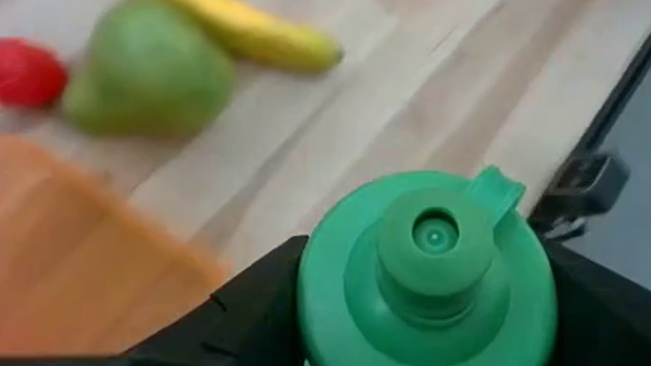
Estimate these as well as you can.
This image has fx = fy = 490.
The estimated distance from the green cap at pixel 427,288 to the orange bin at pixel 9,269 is 30.2 cm.
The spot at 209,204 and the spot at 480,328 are 27.3 cm apart.
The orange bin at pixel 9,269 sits 29.9 cm from the camera.
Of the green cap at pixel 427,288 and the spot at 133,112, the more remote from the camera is the spot at 133,112.
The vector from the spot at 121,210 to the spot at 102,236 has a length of 1.9 cm.
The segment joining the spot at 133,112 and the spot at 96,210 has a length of 7.3 cm.
